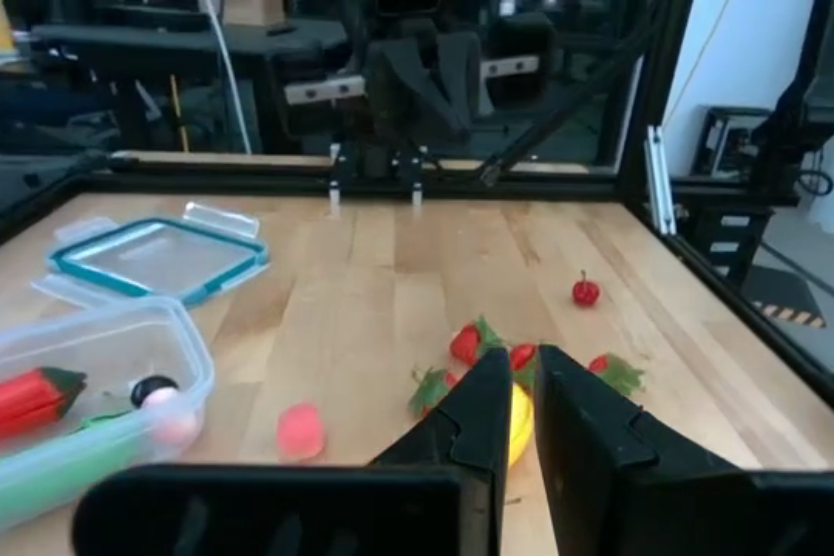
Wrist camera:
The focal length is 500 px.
How should the TCP move vertically in its camera image, up or down, to point straight at the red pepper seen at (25, 403)? Down
Is the red pepper seen at (25, 403) to the gripper's left or to its right? Left
After going 250 mm forward, am I still short of the red pepper seen at (25, 403)? Yes or no? No
